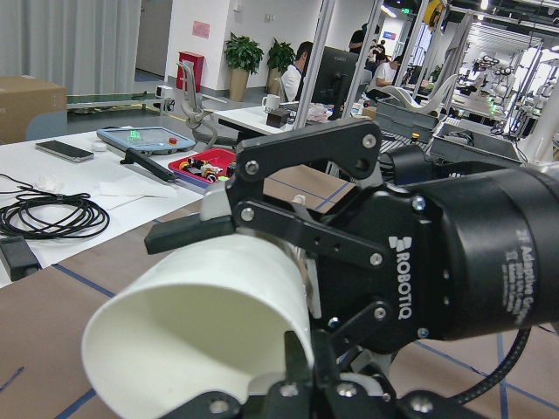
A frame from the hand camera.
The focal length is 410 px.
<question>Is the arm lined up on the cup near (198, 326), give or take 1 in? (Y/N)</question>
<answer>N</answer>
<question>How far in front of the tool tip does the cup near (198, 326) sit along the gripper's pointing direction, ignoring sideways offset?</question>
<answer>22 mm</answer>
